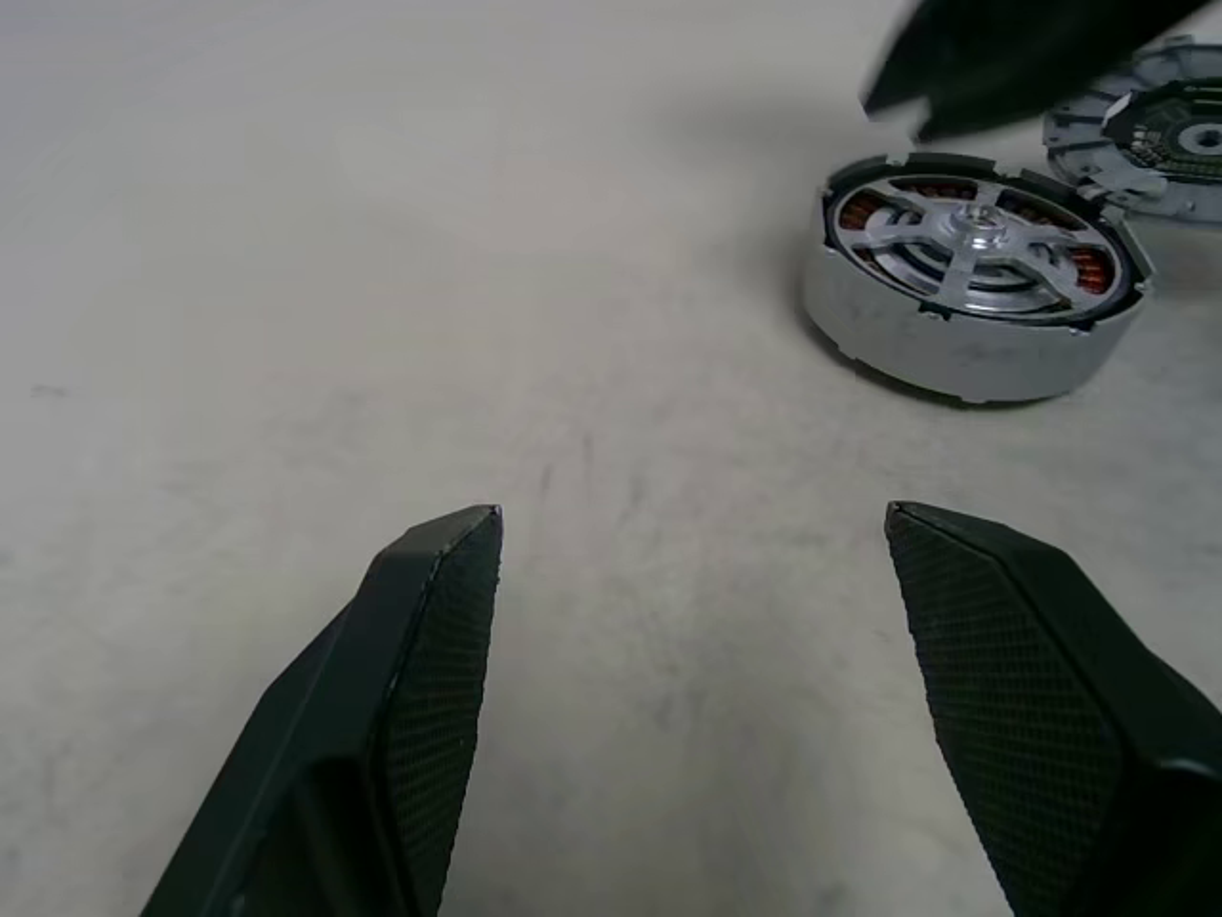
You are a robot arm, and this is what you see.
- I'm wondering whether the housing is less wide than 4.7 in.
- yes
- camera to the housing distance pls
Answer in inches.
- roughly 7.9 in
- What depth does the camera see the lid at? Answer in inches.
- roughly 9.0 in
